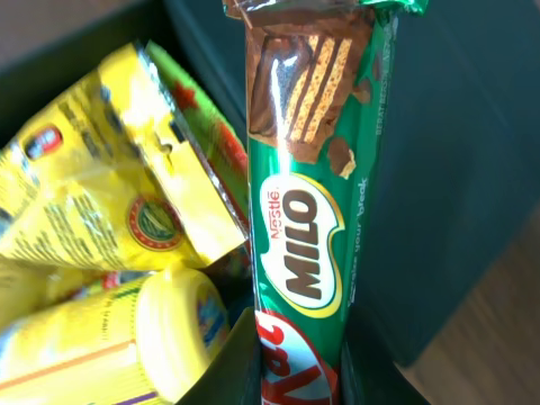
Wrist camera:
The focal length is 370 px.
What is the range offset of the spot at pixel (122, 82) behind the spot at pixel (232, 380) (mm)?
Answer:
116 mm farther.
Estimate how far from the lens the spot at pixel (440, 72) is. In mm, please.
Answer:
Depth: 232 mm.
is the spot at pixel (501, 230) behind the spot at pixel (136, 255) depth-wise
Yes or no?
Answer:
yes
Camera distance of the spot at pixel (19, 191) (mm)?
Answer:
Approximately 165 mm.
What's the range from the camera to the spot at pixel (29, 266) (mm)?
Answer:
Approximately 163 mm.
How far is the spot at pixel (19, 191) away from the spot at pixel (501, 230) (mm)?
Answer:
Just about 248 mm.
Now find how far the spot at pixel (122, 82) is from the spot at pixel (440, 72). In mm, please.
Answer:
~192 mm
